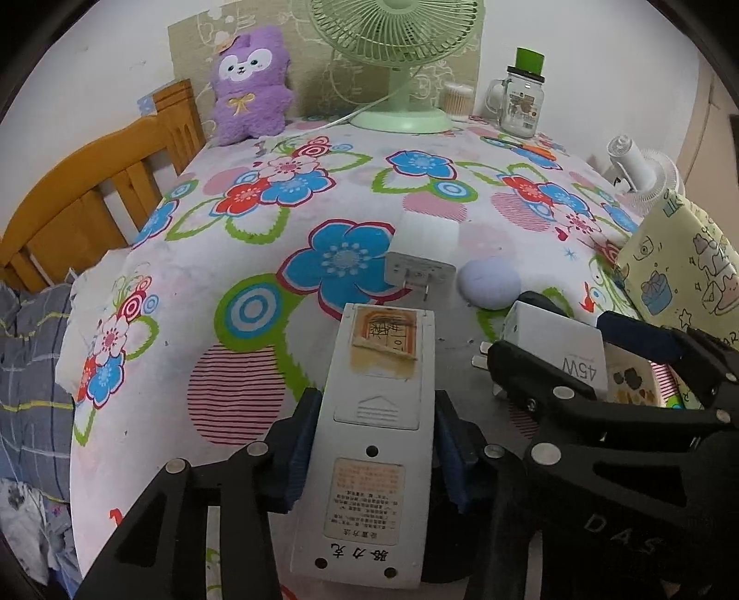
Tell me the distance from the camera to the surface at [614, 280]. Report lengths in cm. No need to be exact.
18
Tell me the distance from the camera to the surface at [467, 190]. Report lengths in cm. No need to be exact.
24
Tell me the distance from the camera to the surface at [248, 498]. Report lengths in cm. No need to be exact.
6
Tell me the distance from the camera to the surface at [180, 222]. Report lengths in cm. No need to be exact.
22
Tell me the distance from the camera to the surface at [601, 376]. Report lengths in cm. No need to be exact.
10
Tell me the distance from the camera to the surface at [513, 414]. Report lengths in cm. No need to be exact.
12
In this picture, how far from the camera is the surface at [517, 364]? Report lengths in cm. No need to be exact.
10
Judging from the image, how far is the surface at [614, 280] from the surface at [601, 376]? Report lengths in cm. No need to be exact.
14
